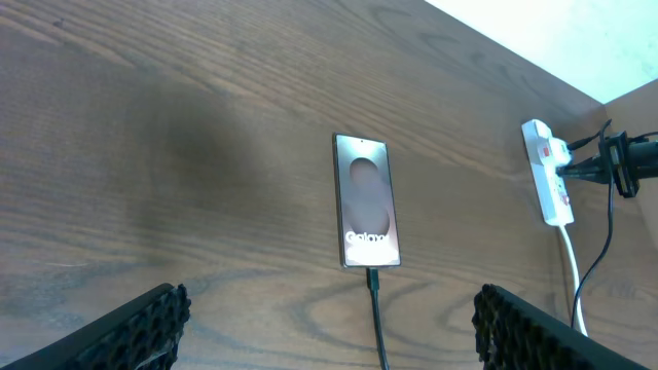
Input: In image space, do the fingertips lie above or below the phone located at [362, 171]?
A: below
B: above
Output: A
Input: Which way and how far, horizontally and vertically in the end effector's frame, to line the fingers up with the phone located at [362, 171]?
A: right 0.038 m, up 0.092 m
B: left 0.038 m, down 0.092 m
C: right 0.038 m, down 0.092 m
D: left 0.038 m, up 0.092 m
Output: C
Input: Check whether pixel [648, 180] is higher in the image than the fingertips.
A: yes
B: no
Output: A
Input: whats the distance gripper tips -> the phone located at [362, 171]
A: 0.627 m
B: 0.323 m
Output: B
